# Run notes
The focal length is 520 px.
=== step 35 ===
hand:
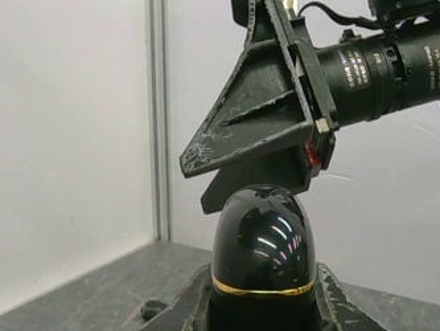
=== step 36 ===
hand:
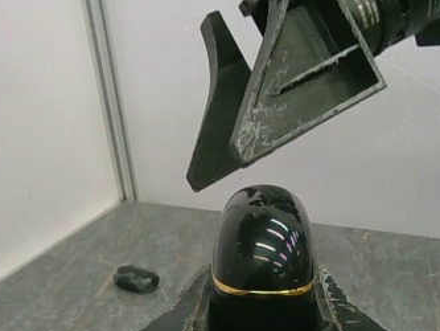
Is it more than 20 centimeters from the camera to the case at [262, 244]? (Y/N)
N
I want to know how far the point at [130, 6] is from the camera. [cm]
91.9 centimeters
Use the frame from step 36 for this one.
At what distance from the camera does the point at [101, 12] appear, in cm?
94.1 centimeters
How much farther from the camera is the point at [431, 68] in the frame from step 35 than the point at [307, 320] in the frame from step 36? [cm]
23.1 centimeters
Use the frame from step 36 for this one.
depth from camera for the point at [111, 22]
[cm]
94.6 centimeters
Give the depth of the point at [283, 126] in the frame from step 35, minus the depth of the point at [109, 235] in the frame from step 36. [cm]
-57.6 centimeters
